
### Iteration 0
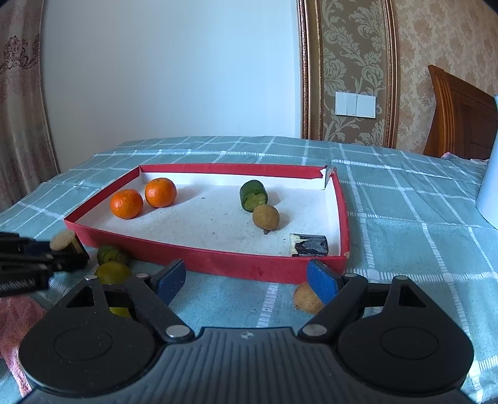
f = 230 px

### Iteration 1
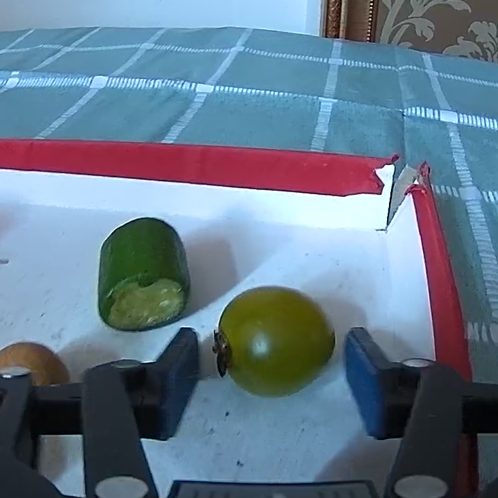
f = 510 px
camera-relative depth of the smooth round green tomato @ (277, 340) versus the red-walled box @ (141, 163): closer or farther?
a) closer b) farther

a) closer

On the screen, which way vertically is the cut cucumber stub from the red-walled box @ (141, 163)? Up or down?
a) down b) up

a) down

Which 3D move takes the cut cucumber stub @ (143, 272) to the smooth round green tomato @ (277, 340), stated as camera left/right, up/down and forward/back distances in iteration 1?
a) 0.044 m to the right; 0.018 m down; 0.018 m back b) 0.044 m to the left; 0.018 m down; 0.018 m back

a) 0.044 m to the right; 0.018 m down; 0.018 m back

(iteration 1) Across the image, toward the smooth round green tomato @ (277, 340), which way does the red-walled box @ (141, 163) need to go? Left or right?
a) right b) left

a) right

